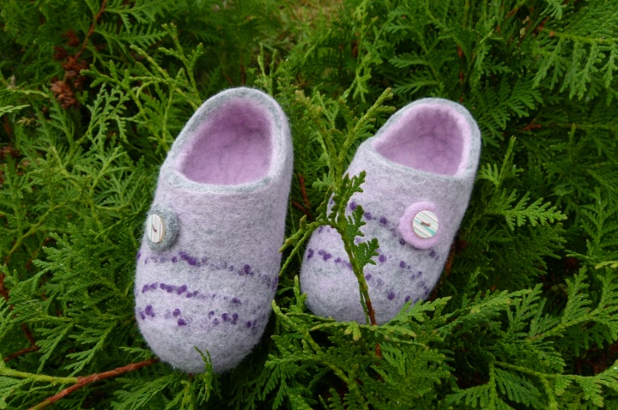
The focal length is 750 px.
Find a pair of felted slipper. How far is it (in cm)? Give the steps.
Location: (248, 224)
Edges: (137, 278), (477, 157)
Size in the image = sqrt((477 - 137)^2 + (278 - 157)^2) = 361 px
Real size ≈ 22.2 cm
Distance from the camera = focal length * real size / size in the image = 750 * 22.2 / 361 = 46.1 cm
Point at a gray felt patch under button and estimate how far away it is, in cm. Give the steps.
Location: (161, 227)
Edges: (160, 250), (162, 205)
Size in the image = sqrt((162 - 160)^2 + (250 - 205)^2) = 45 px
Real size ≈ 2.7 cm
Distance from the camera = focal length * real size / size in the image = 750 * 2.7 / 45 = 45.0 cm
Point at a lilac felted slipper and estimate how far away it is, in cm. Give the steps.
Location: (215, 232)
Edges: (186, 369), (248, 88)
Size in the image = sqrt((248 - 186)^2 + (369 - 88)^2) = 288 px
Real size ≈ 17.3 cm
Distance from the camera = focal length * real size / size in the image = 750 * 17.3 / 288 = 45.1 cm
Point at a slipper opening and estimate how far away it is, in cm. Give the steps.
Location: (230, 146)
Edges: (187, 177), (268, 116)
Size in the image = sqrt((268 - 187)^2 + (177 - 116)^2) = 101 px
Real size ≈ 7.0 cm
Distance from the camera = focal length * real size / size in the image = 750 * 7.0 / 101 = 52.0 cm
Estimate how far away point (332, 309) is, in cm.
45.5
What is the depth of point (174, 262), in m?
0.452
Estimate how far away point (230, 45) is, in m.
0.626
